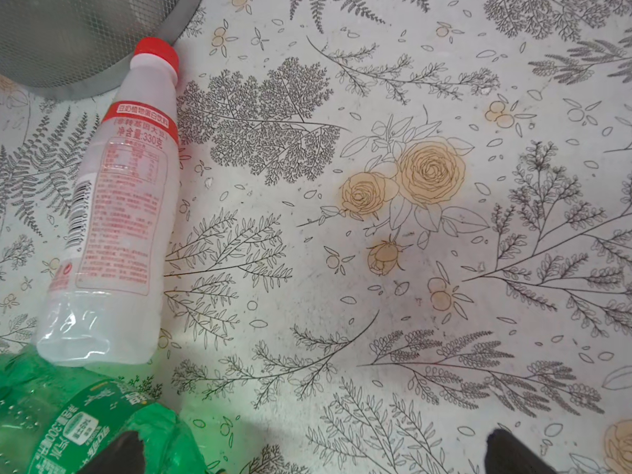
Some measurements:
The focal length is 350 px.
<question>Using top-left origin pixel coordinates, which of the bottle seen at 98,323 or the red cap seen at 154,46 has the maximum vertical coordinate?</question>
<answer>the bottle</answer>
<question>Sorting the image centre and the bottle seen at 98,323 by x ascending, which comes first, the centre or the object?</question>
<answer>the object</answer>
